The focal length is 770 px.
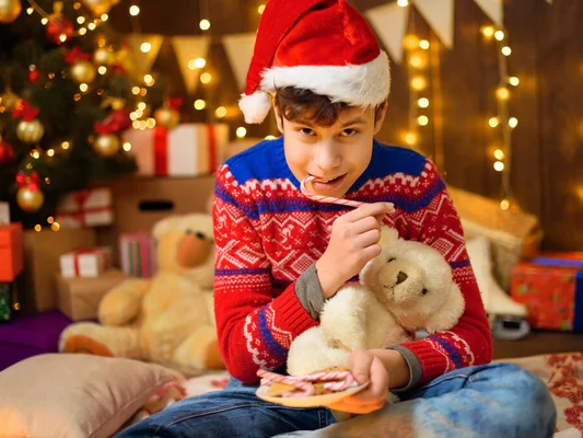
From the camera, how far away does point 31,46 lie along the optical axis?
2431 mm

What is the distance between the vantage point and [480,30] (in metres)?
2.67

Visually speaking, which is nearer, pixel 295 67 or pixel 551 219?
pixel 295 67

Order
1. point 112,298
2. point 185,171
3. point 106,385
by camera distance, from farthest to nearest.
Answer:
point 185,171
point 112,298
point 106,385

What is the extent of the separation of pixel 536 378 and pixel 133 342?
58.7 inches

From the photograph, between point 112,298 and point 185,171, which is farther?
point 185,171

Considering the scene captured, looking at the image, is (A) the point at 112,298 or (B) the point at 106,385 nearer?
(B) the point at 106,385

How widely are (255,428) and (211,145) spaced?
174cm

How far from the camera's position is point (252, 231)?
132cm

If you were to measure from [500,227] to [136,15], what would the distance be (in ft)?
5.48

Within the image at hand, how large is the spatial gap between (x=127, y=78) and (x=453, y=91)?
1.15 metres

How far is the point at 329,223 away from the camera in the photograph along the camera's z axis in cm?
132

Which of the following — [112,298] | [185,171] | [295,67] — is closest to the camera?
[295,67]

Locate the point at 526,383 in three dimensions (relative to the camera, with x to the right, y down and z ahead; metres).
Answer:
(0.31, 0.22, 1.03)

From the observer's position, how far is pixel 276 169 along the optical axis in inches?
52.6

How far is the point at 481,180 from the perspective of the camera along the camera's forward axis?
2780 millimetres

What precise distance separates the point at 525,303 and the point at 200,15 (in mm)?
1679

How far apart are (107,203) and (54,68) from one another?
0.52m

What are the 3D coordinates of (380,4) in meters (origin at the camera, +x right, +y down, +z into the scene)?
(0.32, -0.78, 2.81)

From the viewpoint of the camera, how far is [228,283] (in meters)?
1.30

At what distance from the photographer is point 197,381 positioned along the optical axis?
78.8 inches

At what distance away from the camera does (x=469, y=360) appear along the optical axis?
1193 millimetres

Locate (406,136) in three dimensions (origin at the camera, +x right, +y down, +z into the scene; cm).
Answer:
(43, -31, 287)
